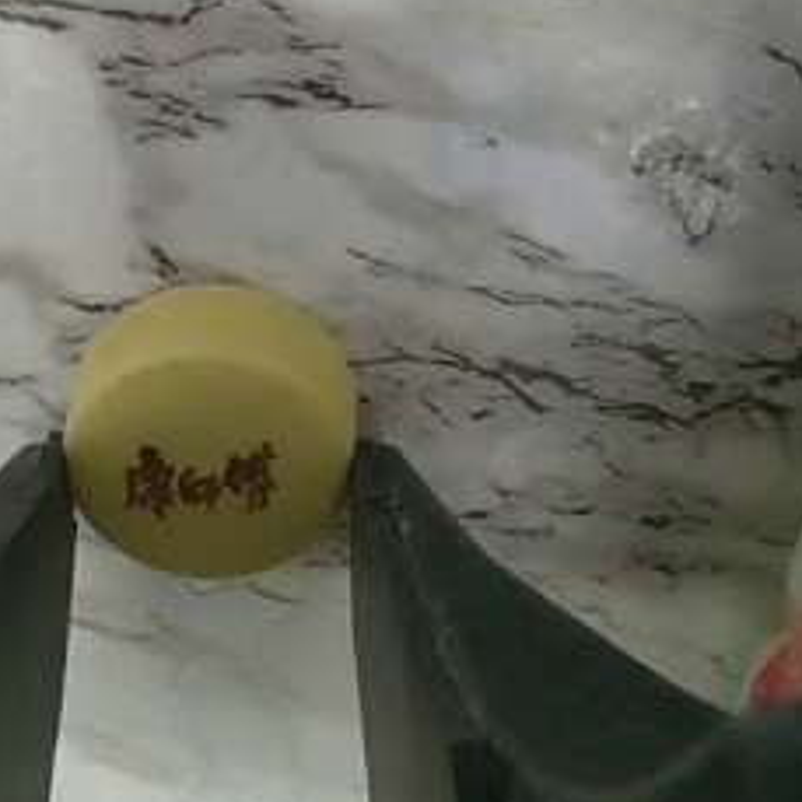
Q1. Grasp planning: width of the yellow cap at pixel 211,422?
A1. 1.1 inches

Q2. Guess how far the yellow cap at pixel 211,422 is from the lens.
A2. 5.4 inches

